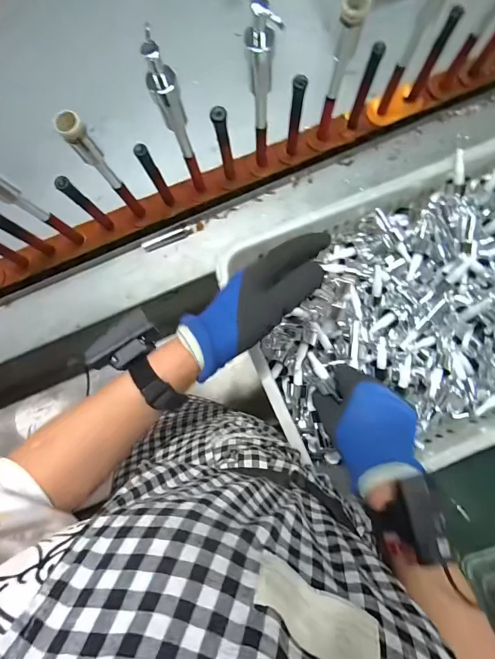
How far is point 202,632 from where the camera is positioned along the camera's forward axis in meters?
0.15

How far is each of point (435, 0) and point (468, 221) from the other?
243 mm

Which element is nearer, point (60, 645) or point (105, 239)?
point (60, 645)

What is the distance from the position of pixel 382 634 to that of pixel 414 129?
2.169ft

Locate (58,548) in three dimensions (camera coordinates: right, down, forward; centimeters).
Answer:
(-9.9, 11.5, 18.9)

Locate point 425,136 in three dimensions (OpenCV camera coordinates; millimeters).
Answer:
(292, -318, 593)

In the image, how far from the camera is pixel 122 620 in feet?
0.50

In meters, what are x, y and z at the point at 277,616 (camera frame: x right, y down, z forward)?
(0.014, 0.131, 0.164)

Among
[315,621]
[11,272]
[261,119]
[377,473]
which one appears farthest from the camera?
[11,272]

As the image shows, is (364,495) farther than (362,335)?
No

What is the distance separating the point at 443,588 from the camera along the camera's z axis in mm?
309

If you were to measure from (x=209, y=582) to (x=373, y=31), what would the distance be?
86.6 centimetres

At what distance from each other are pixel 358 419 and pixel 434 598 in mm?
165

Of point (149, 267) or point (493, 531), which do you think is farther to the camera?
point (493, 531)

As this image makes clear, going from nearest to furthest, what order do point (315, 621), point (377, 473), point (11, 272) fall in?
point (315, 621) < point (377, 473) < point (11, 272)

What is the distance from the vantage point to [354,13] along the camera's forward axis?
0.37 m

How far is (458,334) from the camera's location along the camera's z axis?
1.630 ft

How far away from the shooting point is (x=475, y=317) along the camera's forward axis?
46.5cm

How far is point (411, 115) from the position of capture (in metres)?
0.58

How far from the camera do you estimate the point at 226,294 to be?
34.7 centimetres

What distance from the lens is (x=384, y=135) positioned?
59.0 cm

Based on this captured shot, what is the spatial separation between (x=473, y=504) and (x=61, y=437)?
1486mm

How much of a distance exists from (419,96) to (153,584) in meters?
0.70
